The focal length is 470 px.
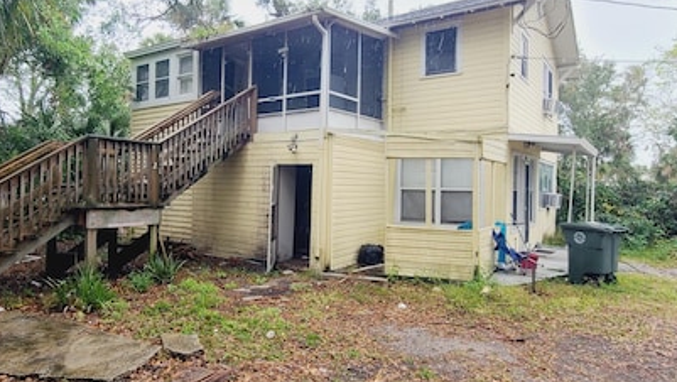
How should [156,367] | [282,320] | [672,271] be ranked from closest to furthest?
[156,367], [282,320], [672,271]

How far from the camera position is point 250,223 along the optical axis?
10380 millimetres

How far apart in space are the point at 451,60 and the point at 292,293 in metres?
6.47

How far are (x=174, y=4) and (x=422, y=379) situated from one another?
1990cm

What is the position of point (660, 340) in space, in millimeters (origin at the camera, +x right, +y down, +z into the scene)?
(3868, 1797, 5986)

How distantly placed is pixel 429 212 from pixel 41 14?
9.28 m

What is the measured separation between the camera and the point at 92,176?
7.05 m

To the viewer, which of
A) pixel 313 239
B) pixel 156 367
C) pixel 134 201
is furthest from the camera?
pixel 313 239

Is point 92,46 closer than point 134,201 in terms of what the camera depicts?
No

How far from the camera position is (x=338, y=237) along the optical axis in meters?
9.50

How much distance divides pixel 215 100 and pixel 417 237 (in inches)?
242

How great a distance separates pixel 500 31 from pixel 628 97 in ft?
66.9

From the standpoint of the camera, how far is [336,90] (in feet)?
32.9

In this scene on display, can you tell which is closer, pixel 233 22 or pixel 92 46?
pixel 92 46

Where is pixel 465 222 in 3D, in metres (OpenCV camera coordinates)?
(2.37, 0.58, 9.07)

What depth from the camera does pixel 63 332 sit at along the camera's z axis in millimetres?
5018

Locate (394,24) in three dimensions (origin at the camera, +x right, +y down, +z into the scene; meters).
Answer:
(1.26, -3.86, 10.81)

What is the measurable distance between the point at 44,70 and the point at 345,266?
29.7 feet

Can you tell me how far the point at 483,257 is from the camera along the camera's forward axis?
29.5 feet

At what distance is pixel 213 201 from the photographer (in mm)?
11021

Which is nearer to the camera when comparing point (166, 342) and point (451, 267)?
point (166, 342)

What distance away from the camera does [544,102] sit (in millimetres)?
13241

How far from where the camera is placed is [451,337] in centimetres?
575
